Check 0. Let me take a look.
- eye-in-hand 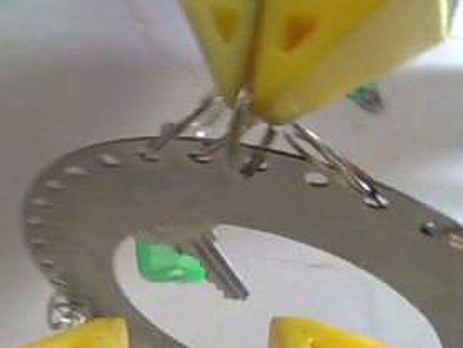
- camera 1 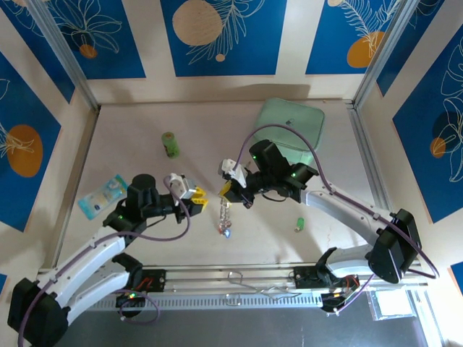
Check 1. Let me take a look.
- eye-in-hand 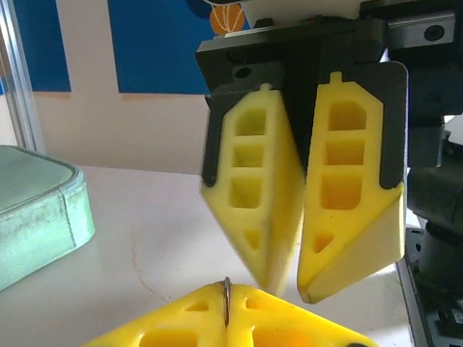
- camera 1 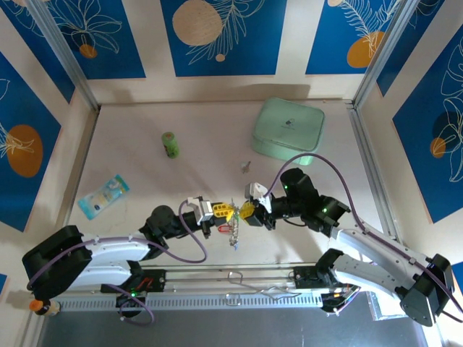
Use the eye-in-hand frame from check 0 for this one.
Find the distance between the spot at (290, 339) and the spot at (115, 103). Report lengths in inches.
13.1in

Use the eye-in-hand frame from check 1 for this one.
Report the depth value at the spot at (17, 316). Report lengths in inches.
14.5in

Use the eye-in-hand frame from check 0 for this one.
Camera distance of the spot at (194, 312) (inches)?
12.5in

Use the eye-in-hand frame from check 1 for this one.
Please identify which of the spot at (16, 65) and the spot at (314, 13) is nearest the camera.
the spot at (314, 13)

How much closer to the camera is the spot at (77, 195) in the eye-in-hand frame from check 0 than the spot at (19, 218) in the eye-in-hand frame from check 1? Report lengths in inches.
10.2in

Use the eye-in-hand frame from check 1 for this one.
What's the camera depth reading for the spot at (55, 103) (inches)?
31.5in

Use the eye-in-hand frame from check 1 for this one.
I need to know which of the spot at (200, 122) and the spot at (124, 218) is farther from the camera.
the spot at (200, 122)

